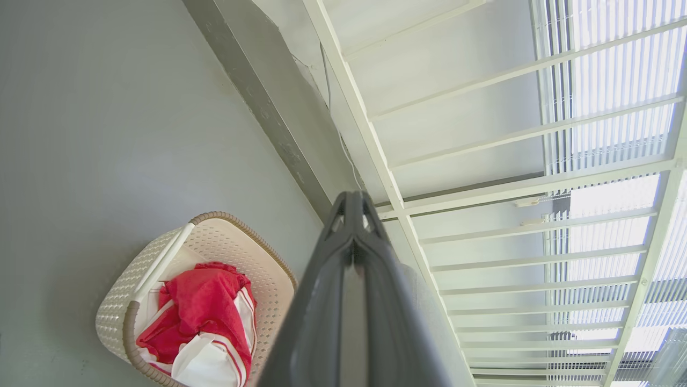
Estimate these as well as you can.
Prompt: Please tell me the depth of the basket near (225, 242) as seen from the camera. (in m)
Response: The basket near (225, 242) sits 0.469 m from the camera.

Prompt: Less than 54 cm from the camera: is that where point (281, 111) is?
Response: no

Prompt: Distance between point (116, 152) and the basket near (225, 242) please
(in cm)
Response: Point (116, 152) and the basket near (225, 242) sit about 22.8 cm from each other.

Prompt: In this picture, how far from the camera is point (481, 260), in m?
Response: Point (481, 260) lies at roughly 1.153 m from the camera.

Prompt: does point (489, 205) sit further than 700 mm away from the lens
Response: yes

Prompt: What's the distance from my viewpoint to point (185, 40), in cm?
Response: The estimated depth of point (185, 40) from the camera is 57.7 cm.

